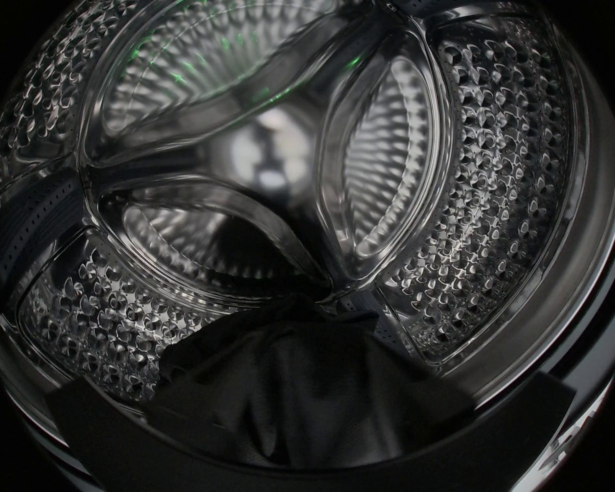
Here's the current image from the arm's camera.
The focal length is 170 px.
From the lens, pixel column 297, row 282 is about 0.258 m away.
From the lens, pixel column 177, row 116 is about 0.098 m away.
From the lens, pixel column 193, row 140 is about 0.113 m away.
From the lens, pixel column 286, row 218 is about 0.174 m away.
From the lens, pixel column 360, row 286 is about 0.287 m away.
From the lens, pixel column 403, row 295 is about 0.232 m away.
